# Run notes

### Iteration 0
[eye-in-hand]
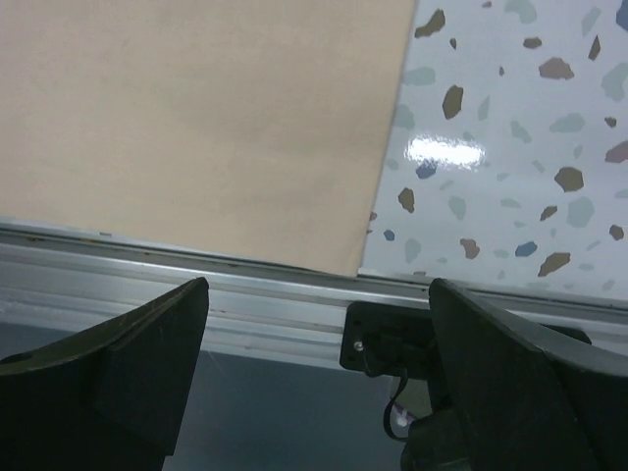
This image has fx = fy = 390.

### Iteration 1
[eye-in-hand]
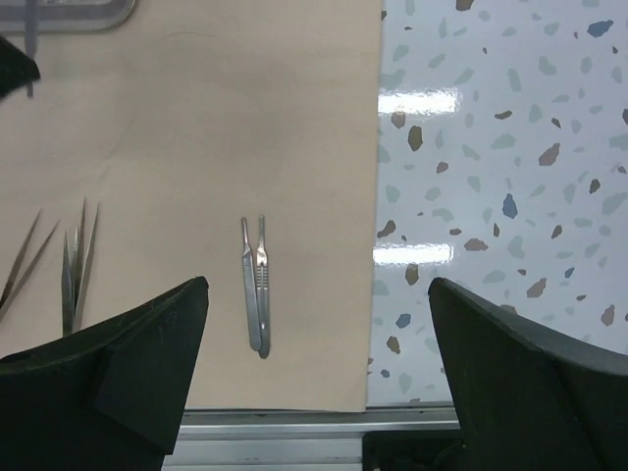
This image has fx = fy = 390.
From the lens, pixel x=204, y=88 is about 31.5 cm away.
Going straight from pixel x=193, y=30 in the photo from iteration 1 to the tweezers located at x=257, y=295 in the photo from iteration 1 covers 22.7 cm.
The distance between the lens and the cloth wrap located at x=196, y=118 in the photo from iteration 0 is 26.2 cm.
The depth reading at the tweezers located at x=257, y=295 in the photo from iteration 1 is 35.3 cm.
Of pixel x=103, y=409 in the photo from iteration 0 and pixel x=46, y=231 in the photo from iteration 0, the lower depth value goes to pixel x=103, y=409 in the photo from iteration 0.
